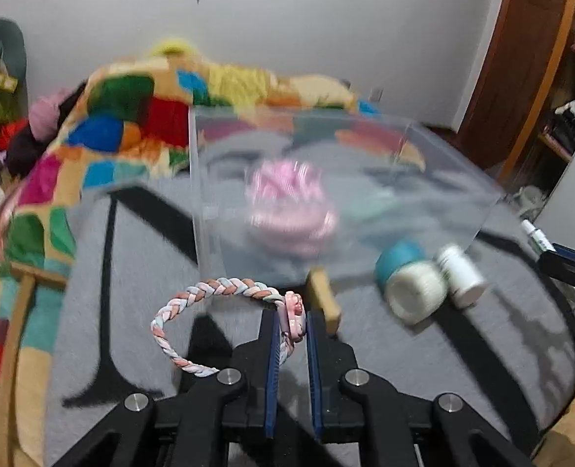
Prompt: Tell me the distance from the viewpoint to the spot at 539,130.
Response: 101.6 cm.

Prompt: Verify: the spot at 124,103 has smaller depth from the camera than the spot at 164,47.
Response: Yes.

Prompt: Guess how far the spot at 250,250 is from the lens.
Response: 17.5 cm.

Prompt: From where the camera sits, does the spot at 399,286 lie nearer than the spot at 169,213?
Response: Yes.

